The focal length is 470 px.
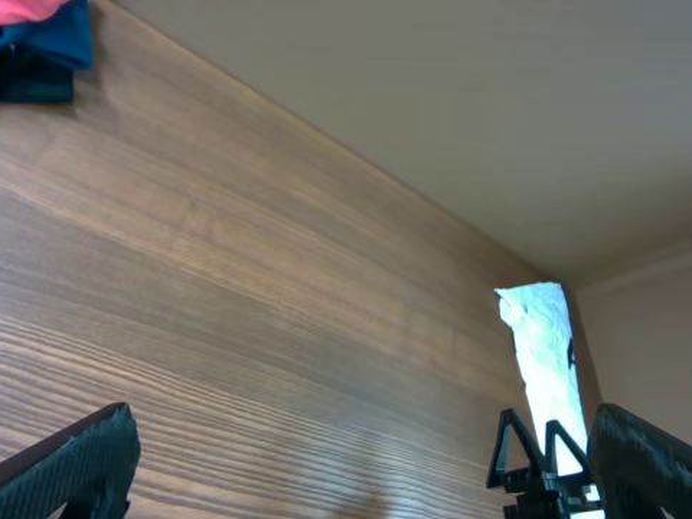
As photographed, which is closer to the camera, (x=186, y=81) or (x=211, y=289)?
(x=211, y=289)

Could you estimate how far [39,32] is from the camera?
0.508m

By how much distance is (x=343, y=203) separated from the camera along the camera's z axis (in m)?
0.793

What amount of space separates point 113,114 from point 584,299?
42.19 inches

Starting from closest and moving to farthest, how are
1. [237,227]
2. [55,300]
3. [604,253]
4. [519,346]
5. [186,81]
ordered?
[55,300], [237,227], [186,81], [519,346], [604,253]

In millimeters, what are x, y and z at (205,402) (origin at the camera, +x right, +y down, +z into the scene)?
(-148, 152, 499)

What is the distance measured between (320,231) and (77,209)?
0.328 meters

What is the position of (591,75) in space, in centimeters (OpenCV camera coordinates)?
(38.1, -28.5, 70.3)

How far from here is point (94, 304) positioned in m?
0.482

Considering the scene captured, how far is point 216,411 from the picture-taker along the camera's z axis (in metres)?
0.502

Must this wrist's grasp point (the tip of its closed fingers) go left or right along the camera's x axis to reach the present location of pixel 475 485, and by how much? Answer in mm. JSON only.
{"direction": "right", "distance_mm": 184}

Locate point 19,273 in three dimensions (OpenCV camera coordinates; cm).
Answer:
(-31.0, 1.3, 45.5)

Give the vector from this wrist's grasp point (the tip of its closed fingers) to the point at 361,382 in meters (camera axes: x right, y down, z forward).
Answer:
(0.018, 0.133, 0.540)

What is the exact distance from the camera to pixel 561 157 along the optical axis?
840 mm

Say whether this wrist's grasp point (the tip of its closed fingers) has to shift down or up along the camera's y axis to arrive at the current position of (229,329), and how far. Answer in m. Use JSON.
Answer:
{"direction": "down", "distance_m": 0.048}

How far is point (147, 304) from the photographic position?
1.687ft

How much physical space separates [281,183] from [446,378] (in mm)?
400

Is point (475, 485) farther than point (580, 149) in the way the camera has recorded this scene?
No

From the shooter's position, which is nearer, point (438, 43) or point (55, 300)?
point (55, 300)

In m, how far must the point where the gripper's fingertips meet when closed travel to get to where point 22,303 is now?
0.464

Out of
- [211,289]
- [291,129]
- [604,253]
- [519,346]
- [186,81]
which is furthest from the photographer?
[604,253]

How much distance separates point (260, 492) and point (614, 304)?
3.071ft

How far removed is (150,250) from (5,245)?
0.441 ft

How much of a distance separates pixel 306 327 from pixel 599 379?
76.3 cm

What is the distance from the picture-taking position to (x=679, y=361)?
91.6cm

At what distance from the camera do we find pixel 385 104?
0.786 meters

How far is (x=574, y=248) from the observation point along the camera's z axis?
1.046 metres
